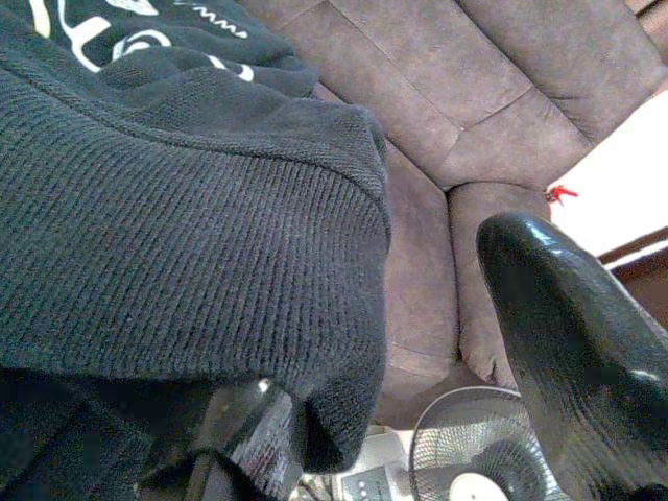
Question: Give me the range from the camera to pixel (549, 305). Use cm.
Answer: 7.0 cm

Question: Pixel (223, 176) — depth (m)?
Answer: 0.081 m

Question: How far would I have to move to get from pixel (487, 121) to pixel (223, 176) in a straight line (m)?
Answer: 0.975 m

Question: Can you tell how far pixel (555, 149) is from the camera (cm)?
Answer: 98.1 cm

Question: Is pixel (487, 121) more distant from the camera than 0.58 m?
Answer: Yes

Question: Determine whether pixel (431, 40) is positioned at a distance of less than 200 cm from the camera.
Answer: Yes

